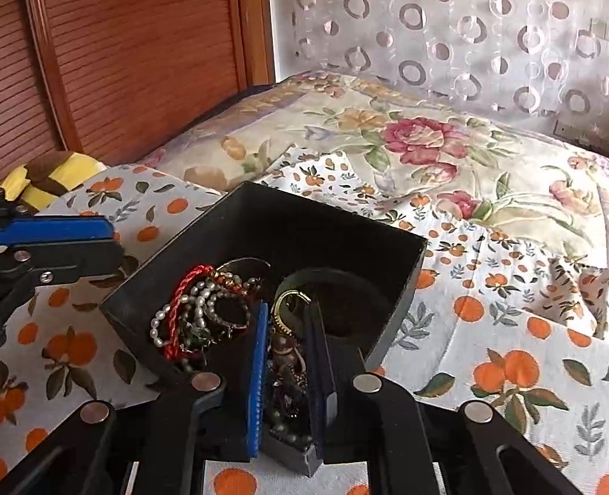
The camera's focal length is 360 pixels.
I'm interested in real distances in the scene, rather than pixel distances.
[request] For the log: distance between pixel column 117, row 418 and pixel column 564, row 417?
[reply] The distance separating pixel column 117, row 418 and pixel column 564, row 417 is roughly 218 mm.
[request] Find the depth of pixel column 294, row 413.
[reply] Measured from the camera, pixel column 294, row 413 is 156 mm away.
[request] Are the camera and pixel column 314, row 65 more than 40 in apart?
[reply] yep
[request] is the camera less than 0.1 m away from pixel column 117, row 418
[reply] yep
